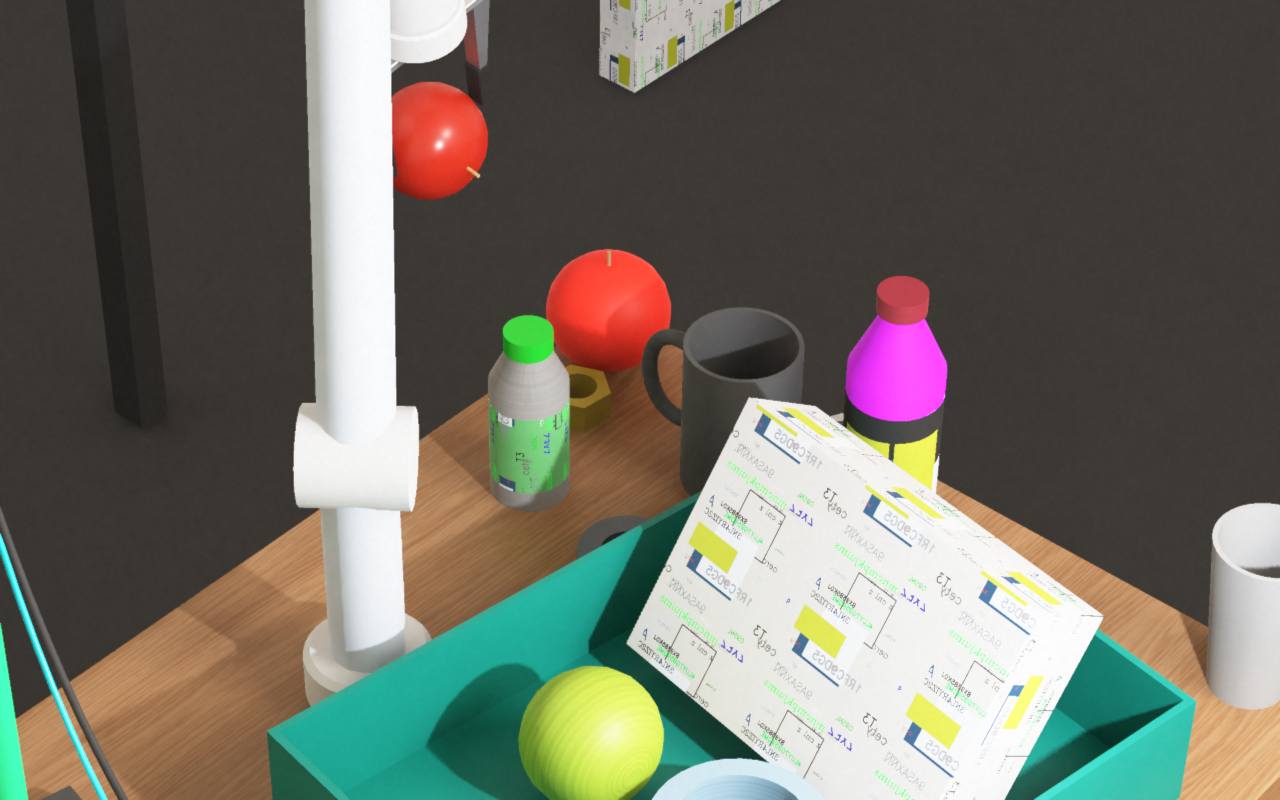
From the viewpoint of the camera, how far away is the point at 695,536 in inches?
70.27

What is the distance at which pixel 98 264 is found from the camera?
3153mm

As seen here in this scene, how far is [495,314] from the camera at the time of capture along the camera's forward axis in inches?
134.42

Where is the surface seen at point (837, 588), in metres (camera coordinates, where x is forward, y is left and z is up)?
(1.720, -0.106, -0.101)

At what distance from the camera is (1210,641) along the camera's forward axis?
1818 millimetres

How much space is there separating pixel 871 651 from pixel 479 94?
22.91 inches

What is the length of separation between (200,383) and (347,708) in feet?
5.342

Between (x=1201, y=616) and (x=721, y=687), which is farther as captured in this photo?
(x=1201, y=616)

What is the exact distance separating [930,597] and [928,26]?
2.259 meters

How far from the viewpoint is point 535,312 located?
11.213ft

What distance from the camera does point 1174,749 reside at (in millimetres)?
1738

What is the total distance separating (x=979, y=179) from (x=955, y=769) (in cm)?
201.6

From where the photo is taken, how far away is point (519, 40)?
3.827 m

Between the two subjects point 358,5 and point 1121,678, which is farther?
point 1121,678

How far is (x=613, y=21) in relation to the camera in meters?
3.701

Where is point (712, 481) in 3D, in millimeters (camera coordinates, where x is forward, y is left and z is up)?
(1780, -40, -45)

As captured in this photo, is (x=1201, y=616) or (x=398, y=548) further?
(x=1201, y=616)
